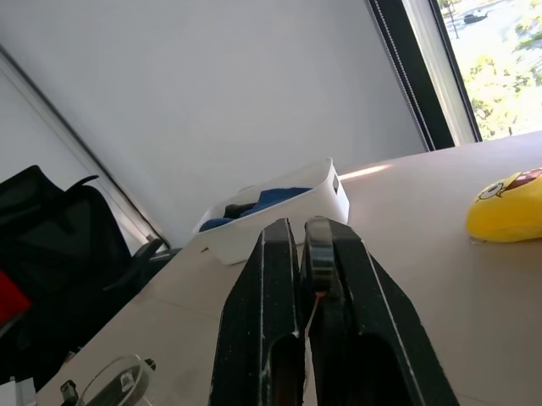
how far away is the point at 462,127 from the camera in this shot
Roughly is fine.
roughly 0.86 meters

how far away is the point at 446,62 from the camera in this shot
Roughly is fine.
roughly 0.82 meters

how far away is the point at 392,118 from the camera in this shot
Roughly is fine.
roughly 0.85 meters

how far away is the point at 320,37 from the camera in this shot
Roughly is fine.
roughly 0.81 meters

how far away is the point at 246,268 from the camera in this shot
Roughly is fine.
roughly 0.07 meters

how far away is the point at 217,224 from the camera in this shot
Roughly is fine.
roughly 0.55 meters

